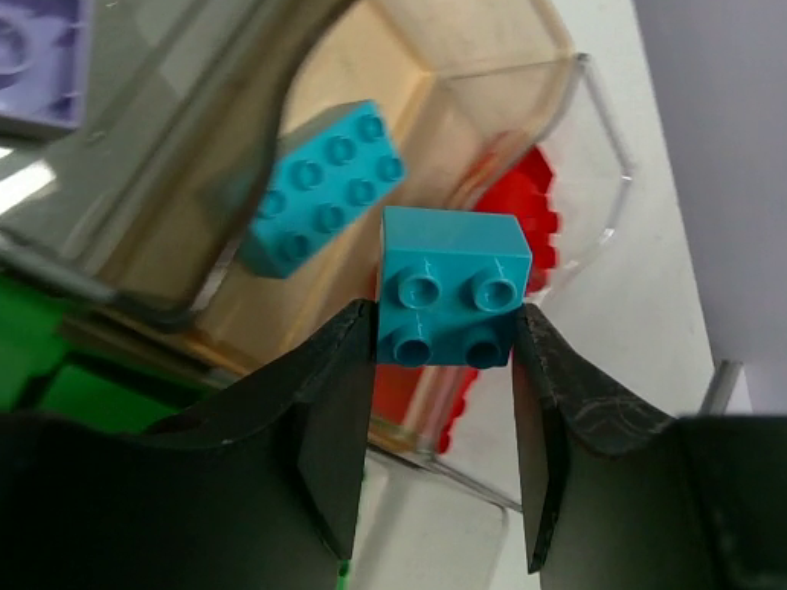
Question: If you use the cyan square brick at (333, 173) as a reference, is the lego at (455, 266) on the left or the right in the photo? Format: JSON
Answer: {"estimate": "right"}

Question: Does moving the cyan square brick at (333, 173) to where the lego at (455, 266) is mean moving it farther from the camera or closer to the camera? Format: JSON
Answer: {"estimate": "closer"}

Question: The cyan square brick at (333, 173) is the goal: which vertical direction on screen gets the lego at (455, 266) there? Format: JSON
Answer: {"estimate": "up"}

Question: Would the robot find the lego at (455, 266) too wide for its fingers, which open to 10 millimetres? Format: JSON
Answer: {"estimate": true}

